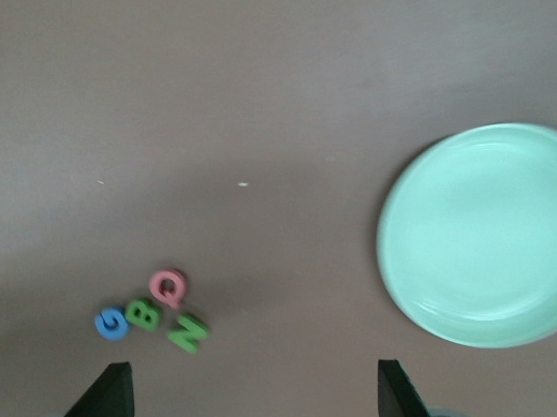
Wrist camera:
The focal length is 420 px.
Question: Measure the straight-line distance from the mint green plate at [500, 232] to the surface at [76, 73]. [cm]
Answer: Looks like 40.5 cm.

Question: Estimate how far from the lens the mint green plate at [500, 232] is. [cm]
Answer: That's 37.0 cm.

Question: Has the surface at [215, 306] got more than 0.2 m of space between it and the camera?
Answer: yes

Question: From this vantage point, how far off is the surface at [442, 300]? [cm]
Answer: Close to 38.3 cm.

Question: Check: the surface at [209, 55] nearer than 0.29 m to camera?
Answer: no

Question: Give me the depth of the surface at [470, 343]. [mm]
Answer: Its depth is about 372 mm.

